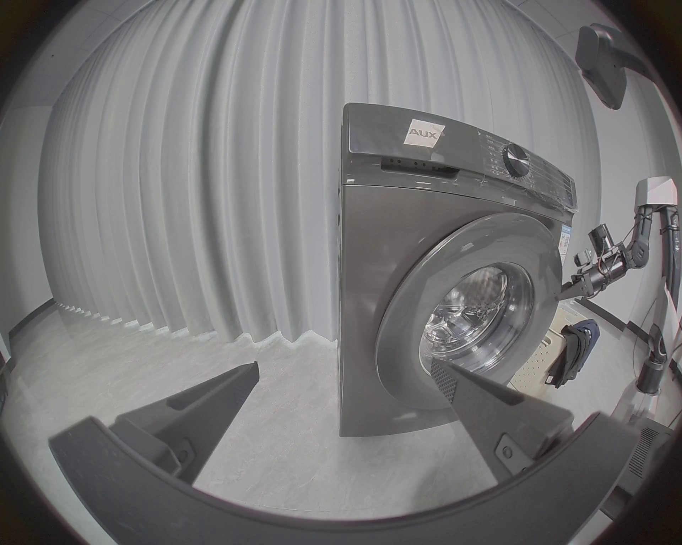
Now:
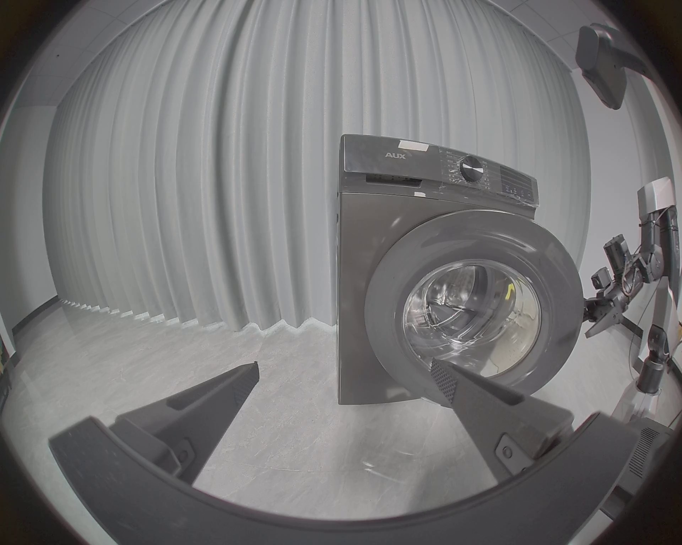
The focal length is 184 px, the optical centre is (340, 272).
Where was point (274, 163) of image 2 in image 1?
[266, 156]
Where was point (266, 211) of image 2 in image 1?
[258, 211]
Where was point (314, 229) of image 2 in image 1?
[312, 232]
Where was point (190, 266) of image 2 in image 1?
[177, 273]
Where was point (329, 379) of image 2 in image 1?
[328, 404]
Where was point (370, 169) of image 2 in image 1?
[387, 150]
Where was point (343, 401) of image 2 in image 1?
[344, 431]
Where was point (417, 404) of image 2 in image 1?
[428, 434]
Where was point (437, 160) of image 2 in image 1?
[476, 145]
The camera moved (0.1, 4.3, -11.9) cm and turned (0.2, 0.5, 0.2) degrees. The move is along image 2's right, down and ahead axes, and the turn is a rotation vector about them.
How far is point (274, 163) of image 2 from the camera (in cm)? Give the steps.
Match in image 1: (266, 156)
Lens distortion: too large to triangulate
Depth: about 76.8 cm
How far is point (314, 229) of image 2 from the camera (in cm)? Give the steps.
Match in image 1: (312, 232)
Lens distortion: small
With the camera's turn undone = (312, 232) rotated by (-0.2, -0.5, -0.2) degrees = (310, 233)
Parallax in x = 310 - 314 = -4 px, too small to triangulate
Depth: about 88.7 cm
